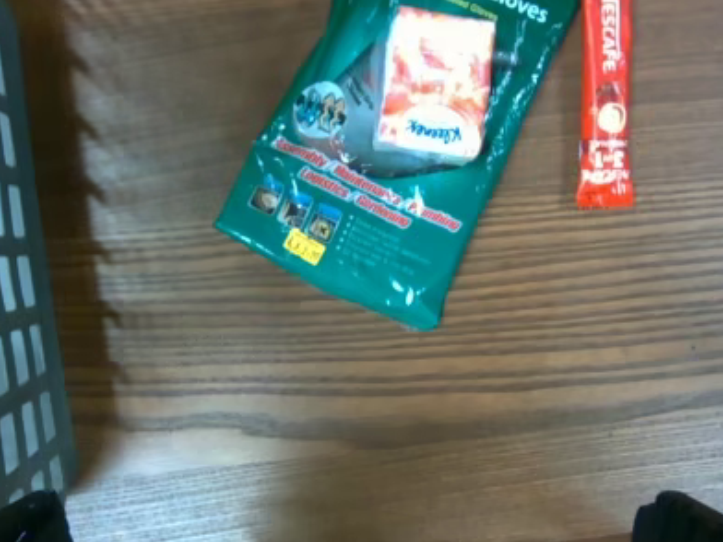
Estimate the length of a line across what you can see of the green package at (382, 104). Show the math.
Real size ≈ 12.4 cm
Opposite edges: (302, 69), (506, 159)
Apparent size = √((506 - 302)² + (159 - 69)²) = 223 px
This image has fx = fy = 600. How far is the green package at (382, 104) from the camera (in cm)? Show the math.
Depth = focal length · real size / apparent size = 600 · 12.4 / 223 = 33.4 cm
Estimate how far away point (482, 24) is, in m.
0.310
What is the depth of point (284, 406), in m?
0.368
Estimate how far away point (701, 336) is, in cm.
36.5
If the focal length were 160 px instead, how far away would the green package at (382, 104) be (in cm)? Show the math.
Depth = focal length · real size / apparent size = 160 · 12.4 / 223 = 8.9 cm
